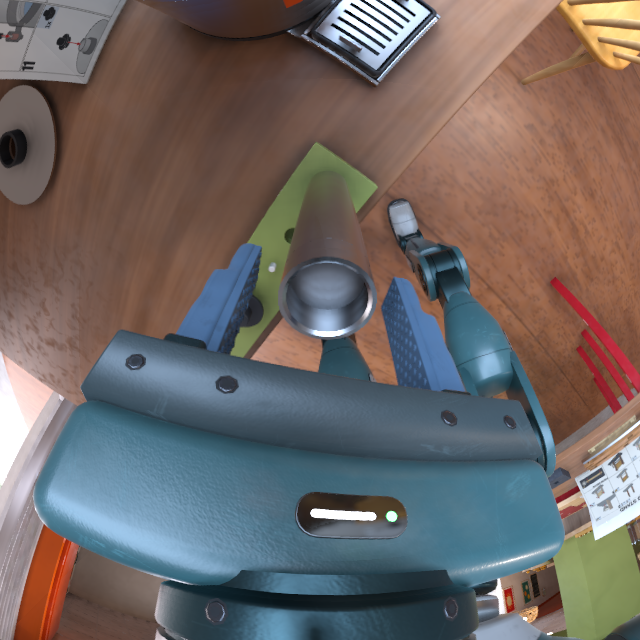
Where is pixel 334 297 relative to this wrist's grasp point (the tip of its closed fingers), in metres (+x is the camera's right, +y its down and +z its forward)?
(0.005, 0.009, 0.006)

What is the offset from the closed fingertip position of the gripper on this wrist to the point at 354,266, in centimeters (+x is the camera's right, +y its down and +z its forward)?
(1.2, -0.1, -2.7)

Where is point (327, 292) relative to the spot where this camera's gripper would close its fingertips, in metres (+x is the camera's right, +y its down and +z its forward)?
(0.001, 0.007, 0.004)

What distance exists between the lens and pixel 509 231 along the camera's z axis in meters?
1.041

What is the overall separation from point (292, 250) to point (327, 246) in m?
0.023

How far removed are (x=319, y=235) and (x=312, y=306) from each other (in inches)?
1.52

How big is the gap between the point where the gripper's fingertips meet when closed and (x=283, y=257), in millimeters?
211

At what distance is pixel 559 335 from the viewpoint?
1.362 meters

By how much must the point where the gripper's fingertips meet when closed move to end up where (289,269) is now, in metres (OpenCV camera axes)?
(-0.015, 0.000, -0.023)

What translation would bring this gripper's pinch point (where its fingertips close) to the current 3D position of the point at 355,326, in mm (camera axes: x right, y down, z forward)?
(14, 24, -8)

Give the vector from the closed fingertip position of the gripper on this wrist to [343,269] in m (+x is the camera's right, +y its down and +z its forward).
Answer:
(0.009, -0.004, -0.004)

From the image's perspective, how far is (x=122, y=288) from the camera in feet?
1.319

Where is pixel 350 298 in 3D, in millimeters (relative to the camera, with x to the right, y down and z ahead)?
(16, -11, 158)

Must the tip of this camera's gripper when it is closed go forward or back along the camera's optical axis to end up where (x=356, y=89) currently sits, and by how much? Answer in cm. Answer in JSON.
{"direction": "forward", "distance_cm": 9.9}

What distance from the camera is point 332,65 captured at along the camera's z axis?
235mm

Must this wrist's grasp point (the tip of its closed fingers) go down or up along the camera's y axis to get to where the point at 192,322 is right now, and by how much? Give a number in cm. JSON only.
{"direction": "down", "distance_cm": 2.2}

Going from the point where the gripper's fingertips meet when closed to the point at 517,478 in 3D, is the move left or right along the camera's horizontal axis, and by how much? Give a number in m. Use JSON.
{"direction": "right", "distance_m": 0.042}

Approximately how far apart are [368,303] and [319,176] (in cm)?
18.5

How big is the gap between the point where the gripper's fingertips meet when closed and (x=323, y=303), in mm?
15

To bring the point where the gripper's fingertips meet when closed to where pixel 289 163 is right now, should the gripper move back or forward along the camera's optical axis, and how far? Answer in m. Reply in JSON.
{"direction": "forward", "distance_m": 0.151}
